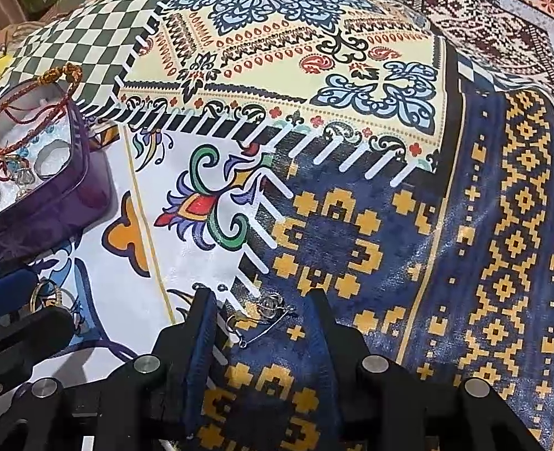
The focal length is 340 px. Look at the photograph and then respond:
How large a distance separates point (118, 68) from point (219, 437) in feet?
0.660

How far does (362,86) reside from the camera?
138mm

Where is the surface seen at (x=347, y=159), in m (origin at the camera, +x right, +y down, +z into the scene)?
(0.027, -0.025, 0.126)

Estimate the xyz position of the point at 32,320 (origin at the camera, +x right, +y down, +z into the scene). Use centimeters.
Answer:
(-7.9, 3.2, 8.8)

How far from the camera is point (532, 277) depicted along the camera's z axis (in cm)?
10.9

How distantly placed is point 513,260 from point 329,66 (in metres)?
0.116

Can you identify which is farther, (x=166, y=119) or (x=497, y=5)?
(x=497, y=5)

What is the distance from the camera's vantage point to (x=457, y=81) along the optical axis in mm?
136

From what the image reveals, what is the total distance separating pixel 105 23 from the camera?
0.624 feet

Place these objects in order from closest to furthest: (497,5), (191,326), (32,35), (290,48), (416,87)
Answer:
(191,326), (416,87), (290,48), (32,35), (497,5)

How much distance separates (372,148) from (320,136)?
2.0 centimetres

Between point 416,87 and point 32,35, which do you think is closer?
point 416,87

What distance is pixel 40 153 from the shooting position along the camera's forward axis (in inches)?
5.25

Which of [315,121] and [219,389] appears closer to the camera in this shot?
[219,389]

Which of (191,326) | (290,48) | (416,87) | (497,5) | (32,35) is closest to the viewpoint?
(191,326)

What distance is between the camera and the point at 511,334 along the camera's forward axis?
0.343 ft

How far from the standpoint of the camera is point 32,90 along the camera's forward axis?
5.83 inches

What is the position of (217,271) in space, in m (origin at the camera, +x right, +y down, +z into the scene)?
(-0.023, 0.018, 0.130)

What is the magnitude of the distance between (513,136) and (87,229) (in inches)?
7.62

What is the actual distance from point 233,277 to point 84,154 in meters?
0.080

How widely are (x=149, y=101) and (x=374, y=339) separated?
15.6 centimetres

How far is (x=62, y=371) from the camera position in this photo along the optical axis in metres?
0.107

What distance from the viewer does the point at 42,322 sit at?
0.296ft
